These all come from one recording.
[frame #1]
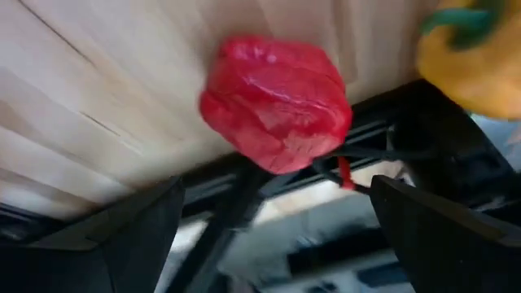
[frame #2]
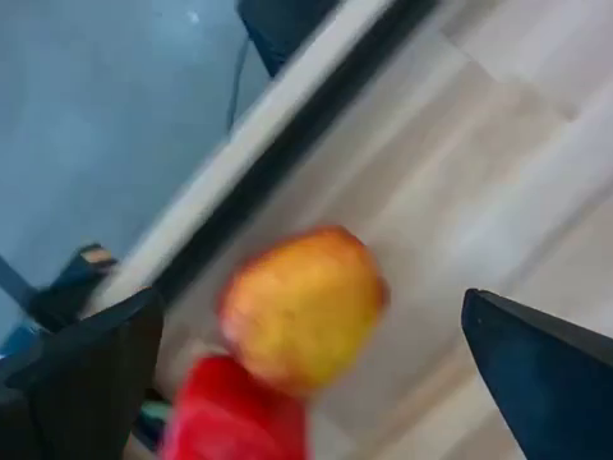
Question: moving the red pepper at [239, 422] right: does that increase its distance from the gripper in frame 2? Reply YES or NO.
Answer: NO.

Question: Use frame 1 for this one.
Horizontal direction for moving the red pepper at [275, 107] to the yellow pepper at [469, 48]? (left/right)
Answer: Right.

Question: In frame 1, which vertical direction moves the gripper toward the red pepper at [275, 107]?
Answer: Up.

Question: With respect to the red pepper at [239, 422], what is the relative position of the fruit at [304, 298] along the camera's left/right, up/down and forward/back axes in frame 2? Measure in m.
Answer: 0.030 m to the right; 0.062 m up; 0.016 m back.

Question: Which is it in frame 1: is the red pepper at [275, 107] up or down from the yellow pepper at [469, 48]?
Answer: Down.

